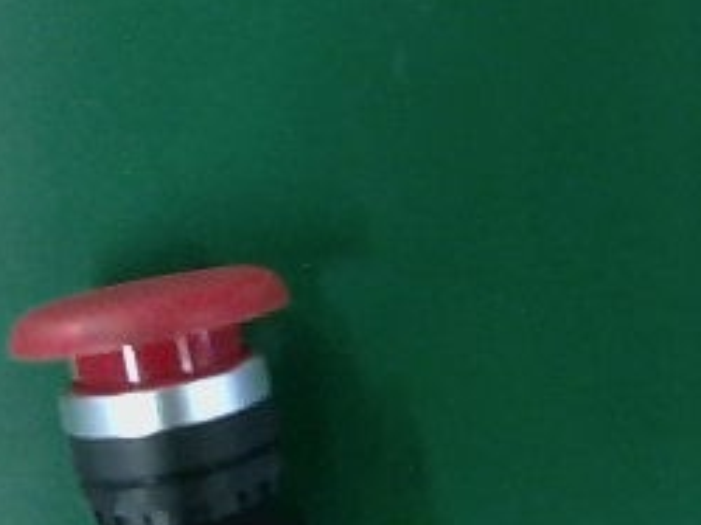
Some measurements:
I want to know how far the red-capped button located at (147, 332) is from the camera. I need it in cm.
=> approximately 17.6 centimetres
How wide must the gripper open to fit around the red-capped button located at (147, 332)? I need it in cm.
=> approximately 1.5 centimetres
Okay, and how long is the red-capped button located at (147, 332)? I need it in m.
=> approximately 0.038 metres
